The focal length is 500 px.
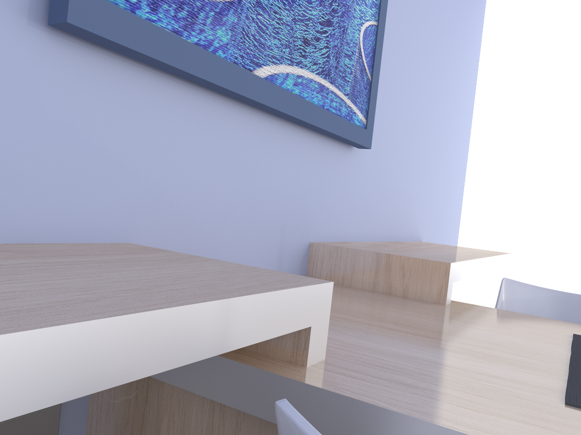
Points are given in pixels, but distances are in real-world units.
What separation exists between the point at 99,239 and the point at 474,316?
0.93 metres

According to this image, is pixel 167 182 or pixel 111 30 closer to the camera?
pixel 111 30

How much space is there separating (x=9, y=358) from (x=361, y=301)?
3.56ft

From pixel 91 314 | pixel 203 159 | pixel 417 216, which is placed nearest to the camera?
pixel 91 314

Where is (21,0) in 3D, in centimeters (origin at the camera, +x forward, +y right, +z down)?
(78, -42, -34)

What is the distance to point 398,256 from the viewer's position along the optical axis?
4.98 ft

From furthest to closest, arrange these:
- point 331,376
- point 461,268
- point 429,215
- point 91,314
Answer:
point 429,215
point 461,268
point 331,376
point 91,314

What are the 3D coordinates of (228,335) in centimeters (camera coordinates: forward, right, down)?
(56, -7, 13)

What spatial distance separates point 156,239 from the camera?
3.54ft

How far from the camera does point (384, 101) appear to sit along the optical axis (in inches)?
82.6

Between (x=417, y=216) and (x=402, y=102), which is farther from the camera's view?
(x=417, y=216)

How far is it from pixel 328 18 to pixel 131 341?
1.28 meters

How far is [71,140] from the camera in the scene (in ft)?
2.89

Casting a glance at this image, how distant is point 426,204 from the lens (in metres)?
2.79

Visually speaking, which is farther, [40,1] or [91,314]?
[40,1]

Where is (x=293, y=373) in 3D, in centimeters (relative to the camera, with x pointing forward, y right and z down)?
(70, 0, 22)

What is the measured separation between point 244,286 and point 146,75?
570 millimetres

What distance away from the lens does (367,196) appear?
205cm

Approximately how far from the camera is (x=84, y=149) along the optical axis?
906 millimetres

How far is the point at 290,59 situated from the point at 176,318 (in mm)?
991

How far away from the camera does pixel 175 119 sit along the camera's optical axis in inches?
42.9

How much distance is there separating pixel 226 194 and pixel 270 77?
1.03ft

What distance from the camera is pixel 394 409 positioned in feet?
1.99
